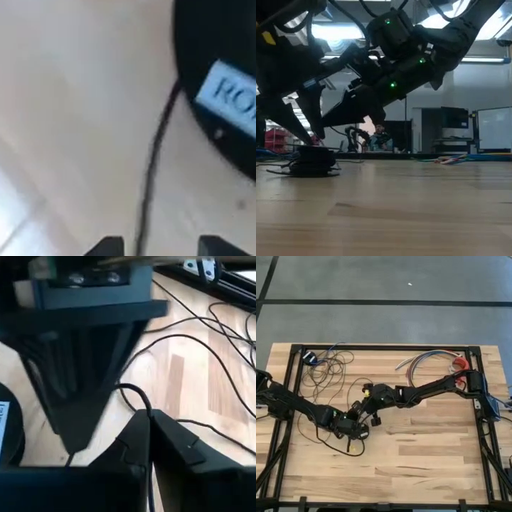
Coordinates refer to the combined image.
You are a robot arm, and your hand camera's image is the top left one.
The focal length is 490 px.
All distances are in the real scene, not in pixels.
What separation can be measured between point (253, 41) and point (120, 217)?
0.297 feet

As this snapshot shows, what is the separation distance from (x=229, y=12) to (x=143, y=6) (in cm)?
5.3

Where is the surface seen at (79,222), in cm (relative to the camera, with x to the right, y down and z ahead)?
(-1.8, 3.6, 18.1)

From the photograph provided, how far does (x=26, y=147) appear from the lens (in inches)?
7.51

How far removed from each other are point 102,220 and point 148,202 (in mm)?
23

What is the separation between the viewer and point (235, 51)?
0.328 feet

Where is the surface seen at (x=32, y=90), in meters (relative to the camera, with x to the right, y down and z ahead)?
(-0.036, -0.014, 0.183)

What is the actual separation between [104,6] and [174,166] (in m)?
0.055

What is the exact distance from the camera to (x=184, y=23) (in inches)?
4.12

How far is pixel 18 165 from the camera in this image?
0.196m

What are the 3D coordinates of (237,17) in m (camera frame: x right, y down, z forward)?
(0.021, -0.022, 0.099)

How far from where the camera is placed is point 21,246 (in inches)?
8.08

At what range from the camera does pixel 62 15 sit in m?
0.167

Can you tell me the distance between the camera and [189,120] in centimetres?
14.6

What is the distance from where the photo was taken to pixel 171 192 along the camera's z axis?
15.4 cm

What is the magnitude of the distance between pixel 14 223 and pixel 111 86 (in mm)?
83

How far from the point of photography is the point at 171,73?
0.482 ft
